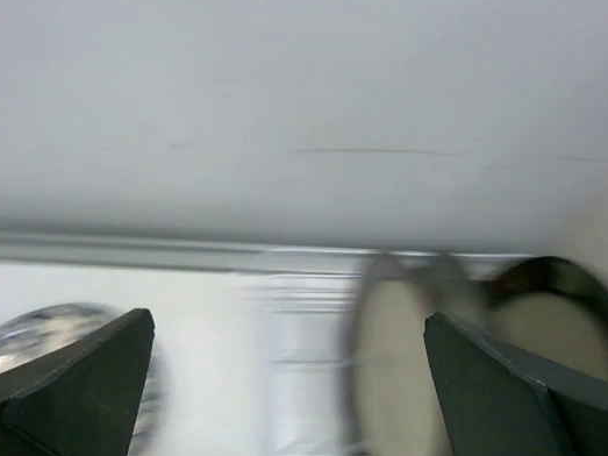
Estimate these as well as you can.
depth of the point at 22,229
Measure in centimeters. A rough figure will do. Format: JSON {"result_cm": 58}
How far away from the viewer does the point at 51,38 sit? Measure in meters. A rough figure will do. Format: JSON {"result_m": 0.39}
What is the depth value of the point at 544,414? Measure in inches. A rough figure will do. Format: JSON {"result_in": 3}
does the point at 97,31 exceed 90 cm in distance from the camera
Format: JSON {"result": false}
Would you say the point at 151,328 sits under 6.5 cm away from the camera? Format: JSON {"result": false}
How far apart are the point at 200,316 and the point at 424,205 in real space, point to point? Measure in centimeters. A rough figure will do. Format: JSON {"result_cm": 31}
